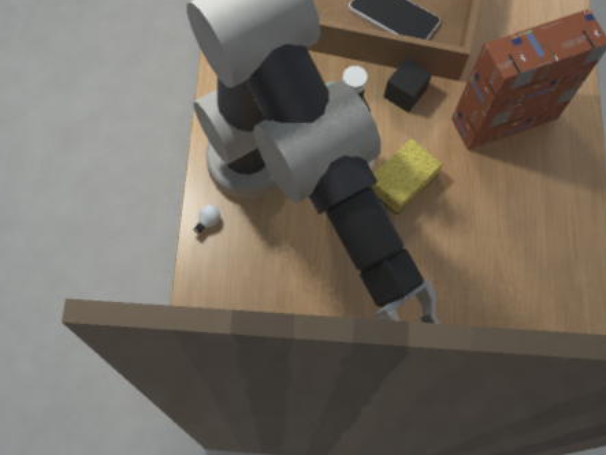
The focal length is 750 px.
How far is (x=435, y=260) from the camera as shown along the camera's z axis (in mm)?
1109

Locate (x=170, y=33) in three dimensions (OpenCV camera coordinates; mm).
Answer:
(-393, -576, 2208)

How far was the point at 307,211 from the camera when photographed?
1.13 meters

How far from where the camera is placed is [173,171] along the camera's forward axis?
204.8 cm

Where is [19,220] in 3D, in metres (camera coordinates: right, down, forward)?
(-0.763, -0.018, 1.983)

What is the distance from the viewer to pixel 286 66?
0.75m

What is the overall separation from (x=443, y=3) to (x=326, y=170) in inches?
24.18

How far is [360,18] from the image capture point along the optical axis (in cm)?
125.3

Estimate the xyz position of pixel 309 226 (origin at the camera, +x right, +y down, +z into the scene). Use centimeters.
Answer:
(1.0, -0.2, 112.2)

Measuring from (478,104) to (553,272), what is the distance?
265 mm

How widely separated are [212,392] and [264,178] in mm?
344

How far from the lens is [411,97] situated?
115.5 cm

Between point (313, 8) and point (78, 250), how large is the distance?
138.4cm

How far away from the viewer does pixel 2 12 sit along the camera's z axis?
2220mm

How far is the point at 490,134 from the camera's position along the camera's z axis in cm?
114.8

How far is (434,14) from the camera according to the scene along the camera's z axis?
1.26 meters
